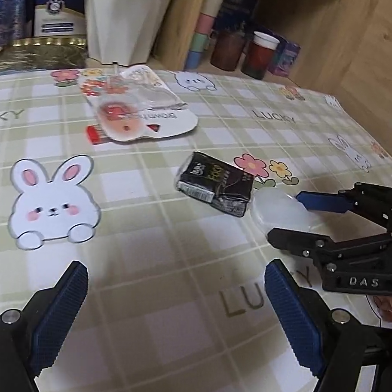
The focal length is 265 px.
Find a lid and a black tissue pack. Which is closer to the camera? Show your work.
Lid: pixel (277, 209), depth ≈ 24.1 cm
Black tissue pack: pixel (215, 185), depth ≈ 21.8 cm
Depths: 21.8 < 24.1
Closer: black tissue pack
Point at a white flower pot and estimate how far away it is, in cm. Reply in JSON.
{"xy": [121, 17], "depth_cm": 37.4}
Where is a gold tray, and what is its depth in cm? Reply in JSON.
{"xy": [39, 54], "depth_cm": 44.4}
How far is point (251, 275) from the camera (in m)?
0.188
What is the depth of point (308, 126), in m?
0.420
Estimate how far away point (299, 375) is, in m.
0.136
